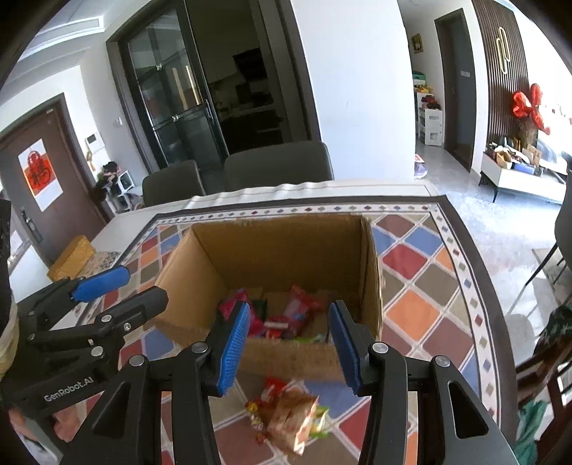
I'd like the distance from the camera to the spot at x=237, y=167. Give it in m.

Roughly 0.706 meters from the viewpoint.

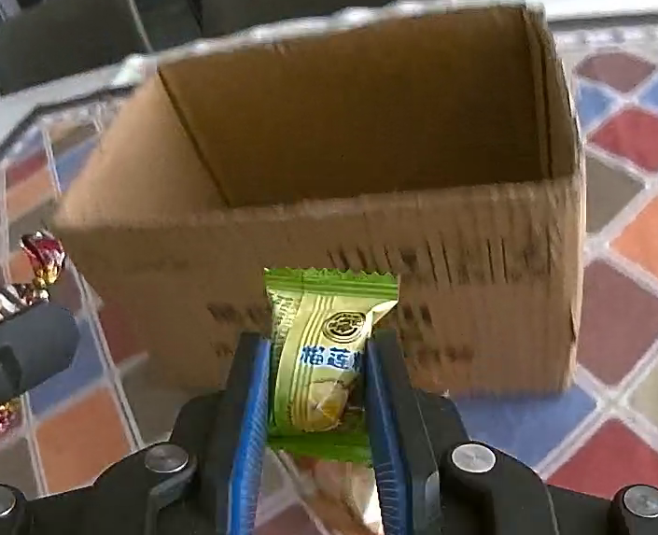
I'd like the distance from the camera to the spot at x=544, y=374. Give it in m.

Roughly 0.259 meters from the viewpoint.

